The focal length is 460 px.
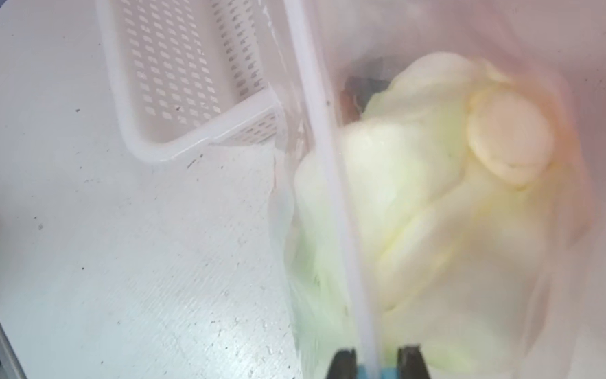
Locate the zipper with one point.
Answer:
(309, 58)

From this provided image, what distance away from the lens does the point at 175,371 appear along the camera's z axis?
0.403m

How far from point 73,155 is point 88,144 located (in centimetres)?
1.9

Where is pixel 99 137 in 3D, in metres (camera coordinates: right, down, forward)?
(-0.197, -0.053, 0.496)

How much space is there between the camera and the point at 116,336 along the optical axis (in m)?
0.433

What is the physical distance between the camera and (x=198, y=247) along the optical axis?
0.419 m

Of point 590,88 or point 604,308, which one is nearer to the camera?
point 604,308

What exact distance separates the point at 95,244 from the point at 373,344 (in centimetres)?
41.9

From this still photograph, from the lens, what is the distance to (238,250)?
0.402 metres

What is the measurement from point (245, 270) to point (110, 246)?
5.48 inches

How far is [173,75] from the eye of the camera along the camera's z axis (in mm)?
391

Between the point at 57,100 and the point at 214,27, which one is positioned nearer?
the point at 214,27

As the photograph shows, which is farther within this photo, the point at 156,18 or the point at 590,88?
the point at 156,18

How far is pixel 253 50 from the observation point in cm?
43.4

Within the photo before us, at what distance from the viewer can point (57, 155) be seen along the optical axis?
0.513 metres

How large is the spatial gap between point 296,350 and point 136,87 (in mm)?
213

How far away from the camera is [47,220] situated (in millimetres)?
497

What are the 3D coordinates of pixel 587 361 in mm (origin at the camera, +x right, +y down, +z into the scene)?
(177, 100, 280)
